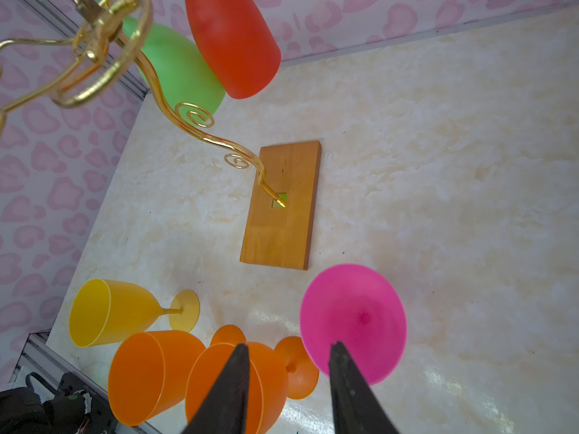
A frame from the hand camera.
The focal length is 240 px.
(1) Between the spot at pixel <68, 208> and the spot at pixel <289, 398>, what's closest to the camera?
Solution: The spot at pixel <289, 398>
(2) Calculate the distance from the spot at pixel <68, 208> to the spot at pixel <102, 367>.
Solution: 43.6 cm
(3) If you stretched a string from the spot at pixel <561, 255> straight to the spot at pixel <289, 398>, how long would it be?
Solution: 37.2 cm
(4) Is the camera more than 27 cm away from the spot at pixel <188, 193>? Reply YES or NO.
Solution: YES
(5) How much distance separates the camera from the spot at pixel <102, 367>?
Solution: 50.2 cm
